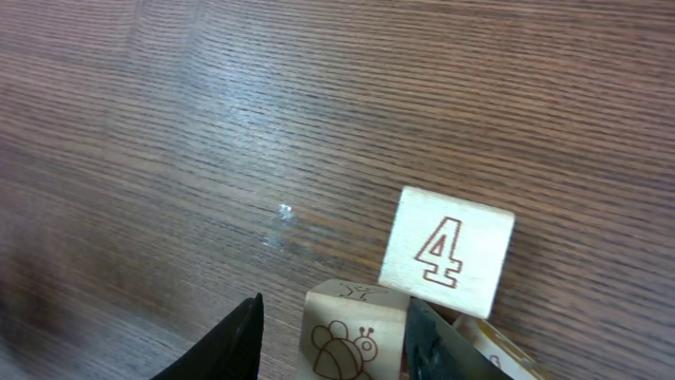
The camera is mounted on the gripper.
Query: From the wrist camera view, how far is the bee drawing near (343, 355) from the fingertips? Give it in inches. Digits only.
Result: 0.5
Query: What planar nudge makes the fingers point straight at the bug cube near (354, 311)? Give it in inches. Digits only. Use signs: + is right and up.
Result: 0.2, 0.0
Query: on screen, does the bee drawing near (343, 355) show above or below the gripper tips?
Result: below
